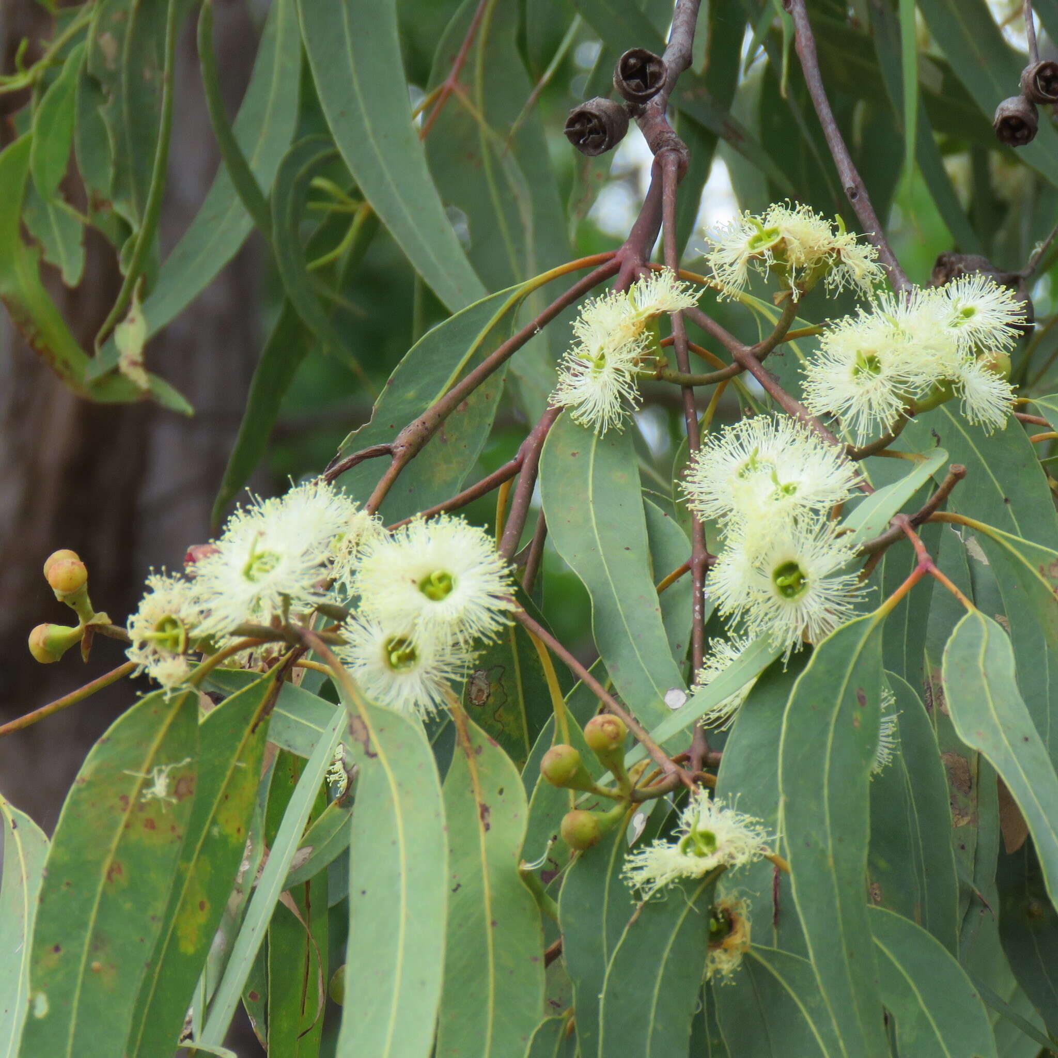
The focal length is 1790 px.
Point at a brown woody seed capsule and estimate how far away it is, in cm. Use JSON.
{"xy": [597, 126], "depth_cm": 30.5}
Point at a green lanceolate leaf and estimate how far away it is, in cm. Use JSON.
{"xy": [271, 886], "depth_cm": 24.8}
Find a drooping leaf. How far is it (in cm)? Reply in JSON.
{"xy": [609, 557], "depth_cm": 26.0}
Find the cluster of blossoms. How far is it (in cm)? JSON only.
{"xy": [331, 569], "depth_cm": 23.5}
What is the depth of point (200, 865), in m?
0.253
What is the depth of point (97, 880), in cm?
23.1
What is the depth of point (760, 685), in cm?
23.9
